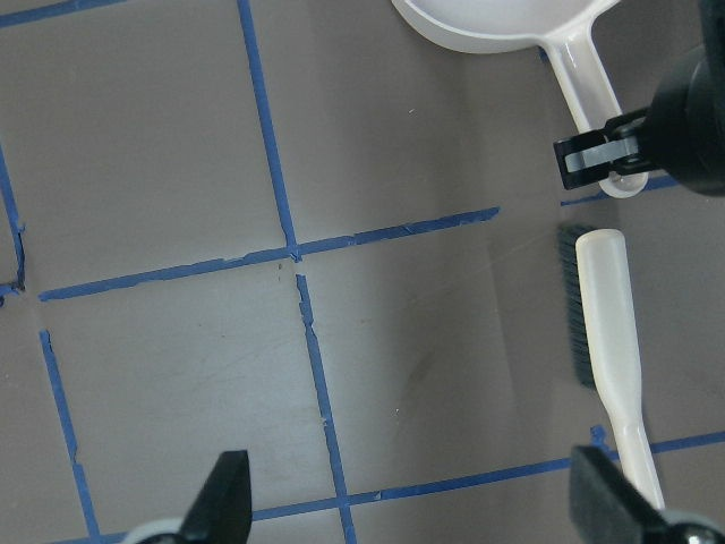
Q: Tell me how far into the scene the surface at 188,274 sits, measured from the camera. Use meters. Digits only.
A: 0.468
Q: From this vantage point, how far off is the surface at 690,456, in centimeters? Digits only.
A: 48.1
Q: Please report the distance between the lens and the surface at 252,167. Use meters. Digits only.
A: 0.457
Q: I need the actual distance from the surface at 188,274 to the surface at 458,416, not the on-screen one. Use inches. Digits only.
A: 10.8
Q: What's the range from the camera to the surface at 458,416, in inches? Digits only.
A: 18.9
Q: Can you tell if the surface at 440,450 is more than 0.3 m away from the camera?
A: yes
